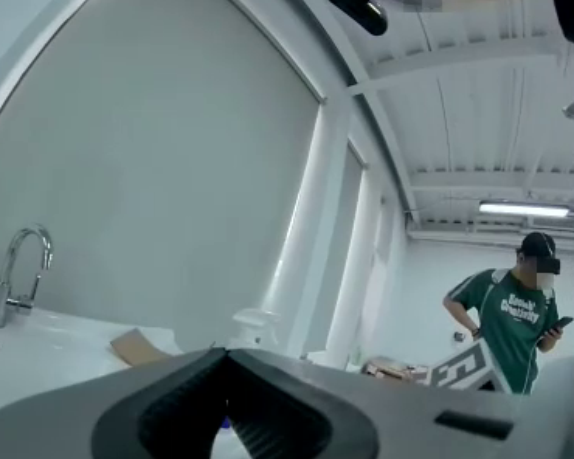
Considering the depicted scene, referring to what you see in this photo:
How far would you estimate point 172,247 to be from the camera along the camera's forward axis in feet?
2.880

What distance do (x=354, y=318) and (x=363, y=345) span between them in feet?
2.870

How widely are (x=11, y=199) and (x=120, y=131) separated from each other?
0.441 meters

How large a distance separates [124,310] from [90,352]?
350 mm

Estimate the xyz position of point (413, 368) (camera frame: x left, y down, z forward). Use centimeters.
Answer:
(-159.3, 161.4, 253.3)

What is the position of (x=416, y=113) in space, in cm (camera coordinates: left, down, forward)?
(-132.7, -112.6, 218.1)

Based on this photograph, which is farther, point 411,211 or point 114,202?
point 411,211

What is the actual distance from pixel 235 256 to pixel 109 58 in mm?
1055

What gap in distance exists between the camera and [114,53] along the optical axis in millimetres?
601

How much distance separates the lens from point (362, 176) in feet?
8.725

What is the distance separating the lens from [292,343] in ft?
4.431

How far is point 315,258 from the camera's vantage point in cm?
149.3

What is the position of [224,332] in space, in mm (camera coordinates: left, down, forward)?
(318, 559, 1156)

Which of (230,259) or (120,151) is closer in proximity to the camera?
(120,151)

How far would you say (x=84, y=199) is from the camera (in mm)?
580

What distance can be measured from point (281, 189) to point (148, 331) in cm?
111.3

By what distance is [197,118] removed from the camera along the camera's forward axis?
3.079 ft

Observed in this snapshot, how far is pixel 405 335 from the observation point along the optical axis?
344.9 centimetres

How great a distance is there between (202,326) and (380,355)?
308.9 cm

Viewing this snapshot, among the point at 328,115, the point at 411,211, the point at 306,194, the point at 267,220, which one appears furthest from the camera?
the point at 411,211

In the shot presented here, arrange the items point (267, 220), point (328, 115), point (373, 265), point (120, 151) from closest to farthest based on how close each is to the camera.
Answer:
point (120, 151), point (267, 220), point (328, 115), point (373, 265)

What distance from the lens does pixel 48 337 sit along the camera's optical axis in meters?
0.331

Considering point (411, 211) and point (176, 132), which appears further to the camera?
point (411, 211)
